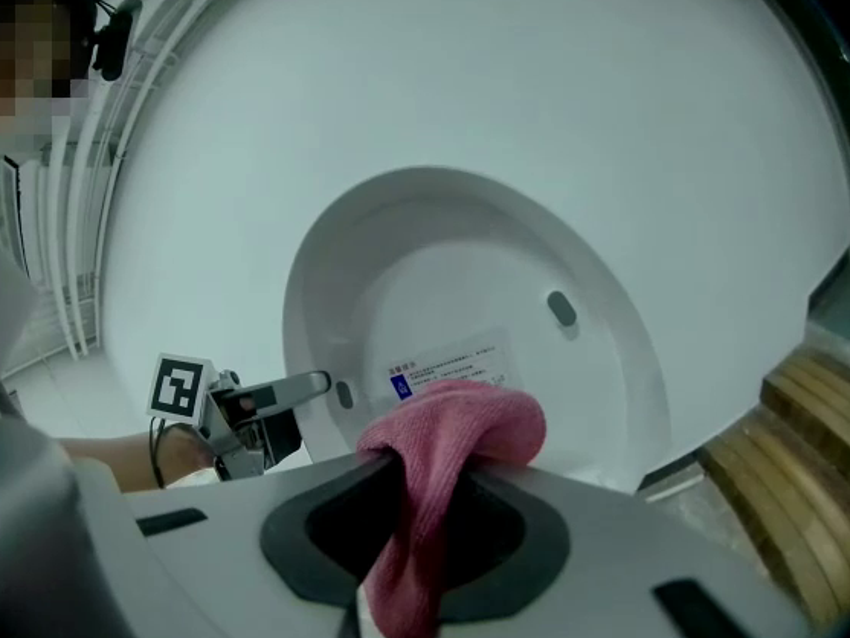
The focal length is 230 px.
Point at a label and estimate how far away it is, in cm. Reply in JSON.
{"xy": [482, 357], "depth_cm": 32.3}
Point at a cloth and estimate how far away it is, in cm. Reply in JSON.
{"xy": [455, 420], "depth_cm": 9.2}
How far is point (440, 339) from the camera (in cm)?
33.3
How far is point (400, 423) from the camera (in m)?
0.097
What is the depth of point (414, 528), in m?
0.083
